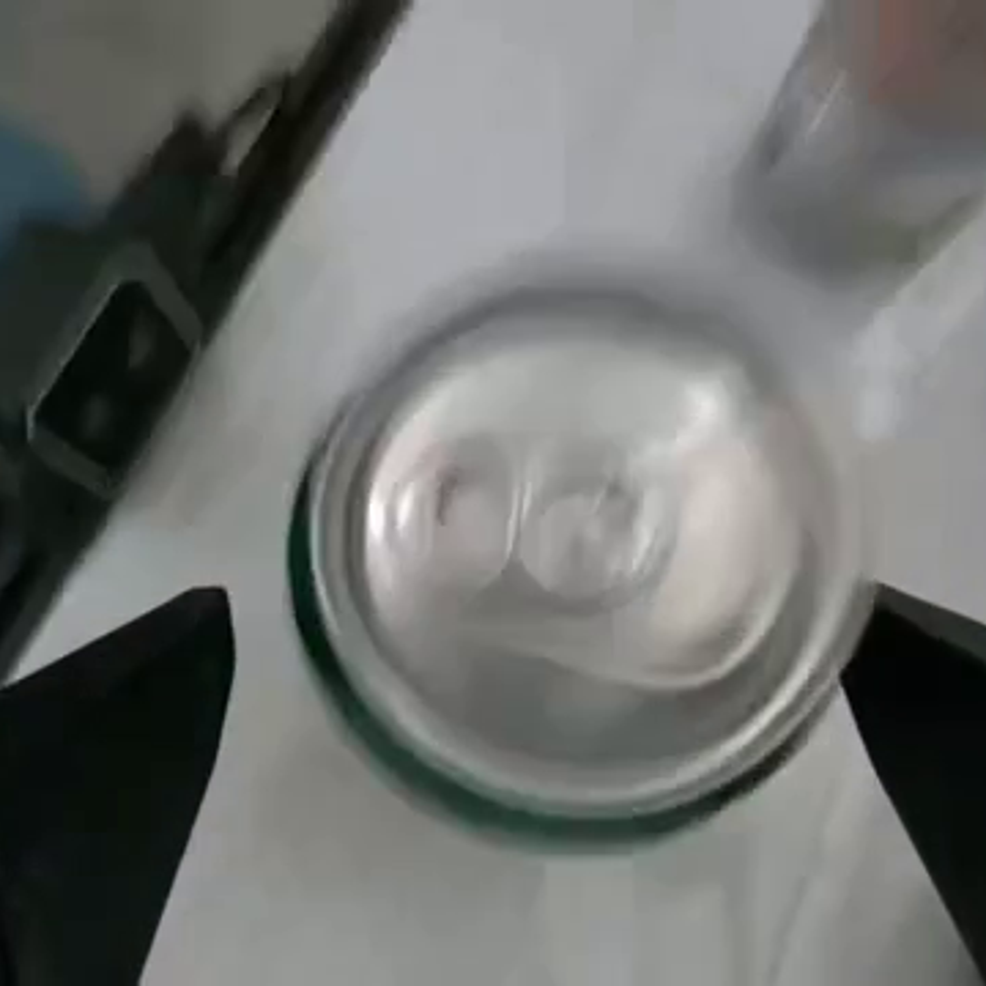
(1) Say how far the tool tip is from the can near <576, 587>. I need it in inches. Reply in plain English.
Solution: The gap from the gripper tips to the can near <576, 587> is around 0.8 in.
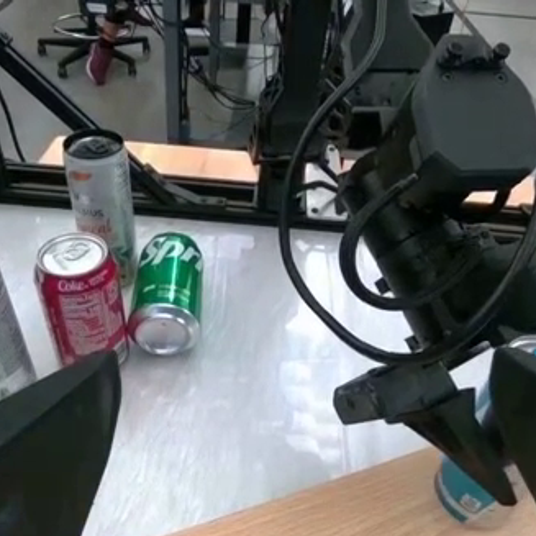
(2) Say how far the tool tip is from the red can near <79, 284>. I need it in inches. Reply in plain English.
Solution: The gap from the gripper tips to the red can near <79, 284> is around 13.2 in.
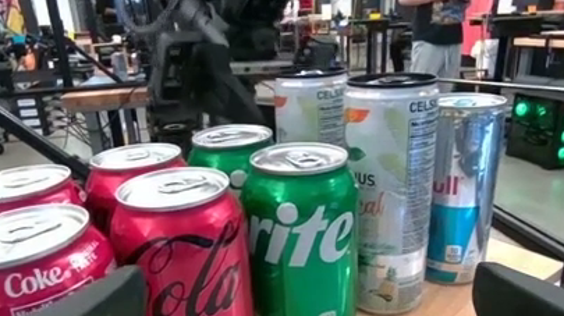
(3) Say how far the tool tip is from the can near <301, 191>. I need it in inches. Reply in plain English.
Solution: The gap from the gripper tips to the can near <301, 191> is around 5.0 in.
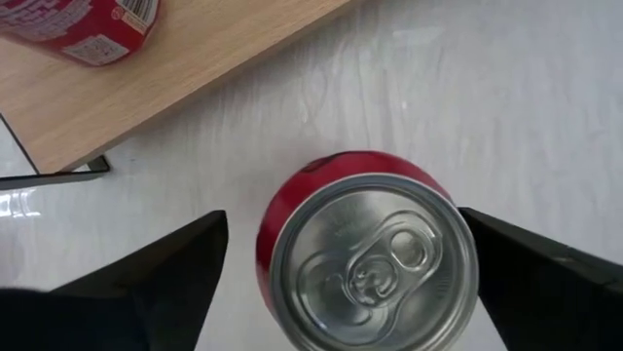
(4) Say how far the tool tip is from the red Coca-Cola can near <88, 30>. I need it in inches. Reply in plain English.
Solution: The gap from the gripper tips to the red Coca-Cola can near <88, 30> is around 4.4 in.
